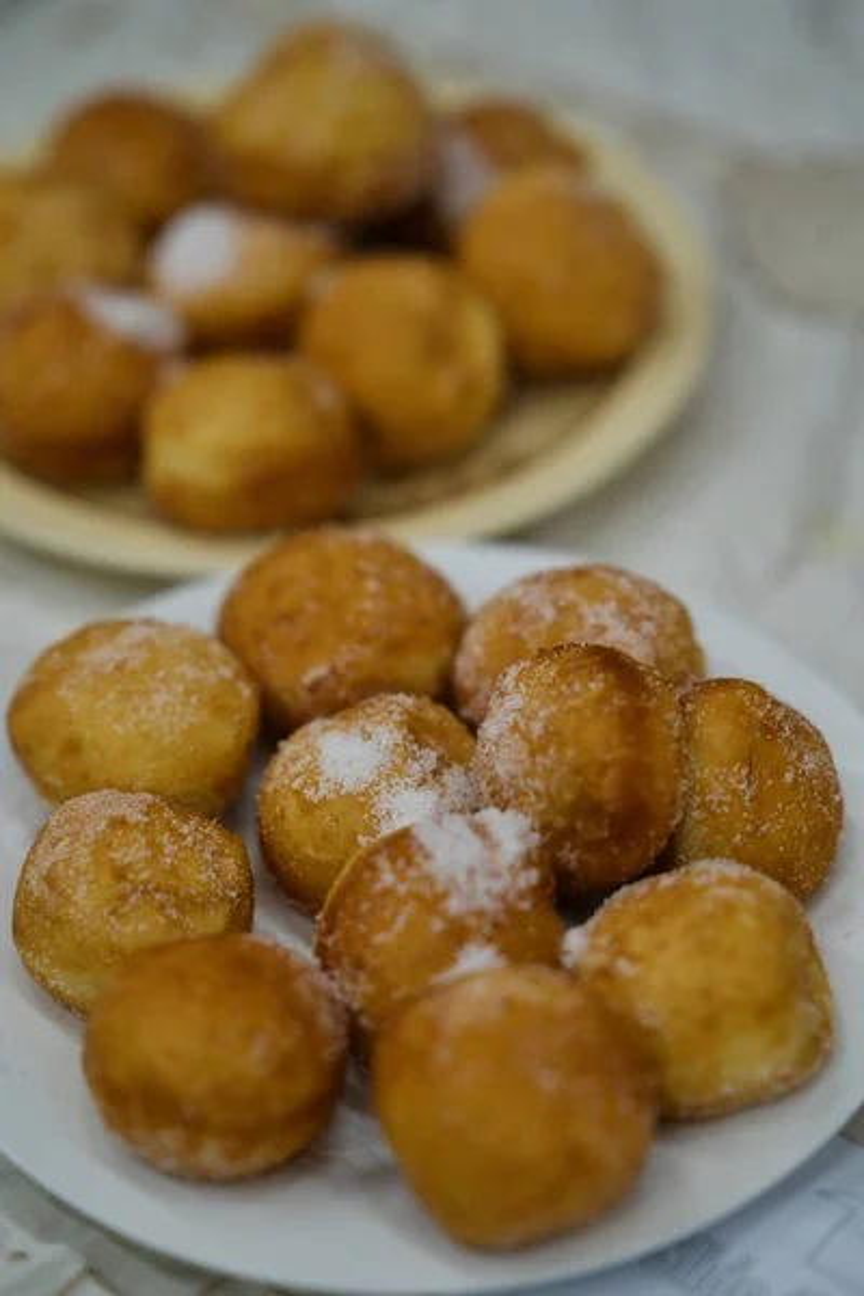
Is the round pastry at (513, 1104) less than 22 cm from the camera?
No.
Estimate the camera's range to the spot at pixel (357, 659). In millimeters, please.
Close to 564 mm.
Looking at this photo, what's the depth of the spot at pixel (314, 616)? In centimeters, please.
I'd say 56.9 cm.
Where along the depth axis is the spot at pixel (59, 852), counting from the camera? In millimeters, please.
Its depth is about 500 mm.
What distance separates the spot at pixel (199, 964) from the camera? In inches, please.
18.1 in from the camera.
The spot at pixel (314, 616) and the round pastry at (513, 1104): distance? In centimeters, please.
It comes to 16.8 cm.
